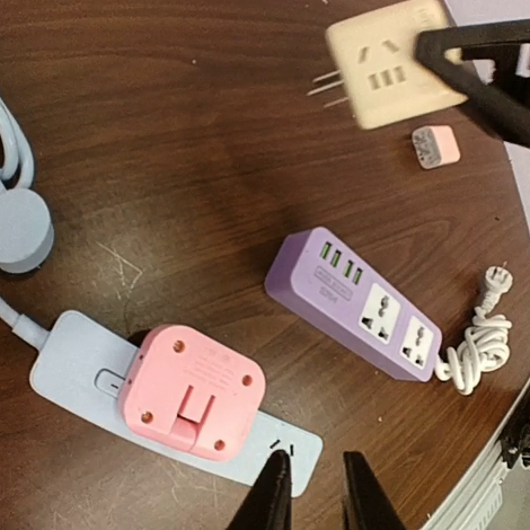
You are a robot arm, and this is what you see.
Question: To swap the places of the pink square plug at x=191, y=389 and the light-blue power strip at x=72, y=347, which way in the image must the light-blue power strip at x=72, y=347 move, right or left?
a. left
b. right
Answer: b. right

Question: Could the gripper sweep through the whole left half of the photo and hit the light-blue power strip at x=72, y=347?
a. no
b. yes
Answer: b. yes

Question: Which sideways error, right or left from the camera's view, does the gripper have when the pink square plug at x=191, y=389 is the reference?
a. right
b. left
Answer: a. right

